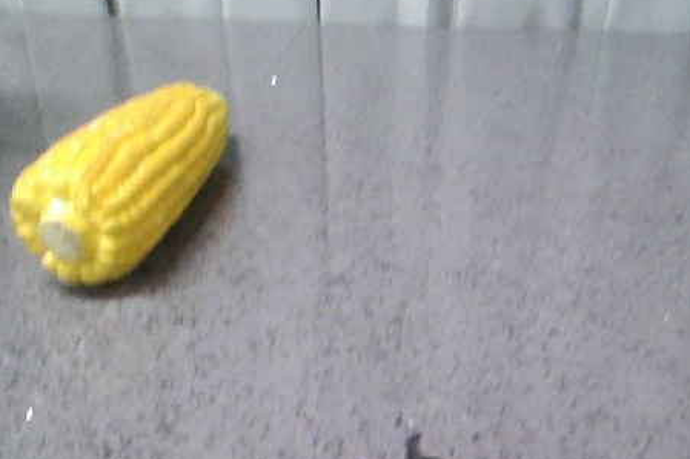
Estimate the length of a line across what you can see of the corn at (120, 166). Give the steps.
Physical size ~ 5.0 cm
Edges: (85, 126), (171, 225)
Size in pixels = sqrt((171 - 85)**2 + (225 - 126)**2) = 131 px
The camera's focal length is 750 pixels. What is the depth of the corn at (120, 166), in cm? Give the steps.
Depth = focal length * physical size / size in pixels = 750 * 5.0 / 131 = 28.6 cm
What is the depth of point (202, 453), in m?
0.216
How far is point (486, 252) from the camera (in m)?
0.324
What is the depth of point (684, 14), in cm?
69.4
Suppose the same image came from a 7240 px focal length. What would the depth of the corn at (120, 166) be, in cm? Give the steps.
Depth = focal length * physical size / size in pixels = 7240 * 5.0 / 131 = 276.3 cm
